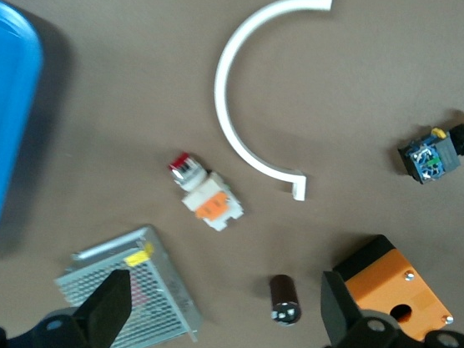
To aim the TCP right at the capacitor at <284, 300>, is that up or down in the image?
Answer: Down.
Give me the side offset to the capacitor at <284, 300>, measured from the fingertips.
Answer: Just about 0.05 m to the right.
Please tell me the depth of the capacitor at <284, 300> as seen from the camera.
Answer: Approximately 0.32 m.
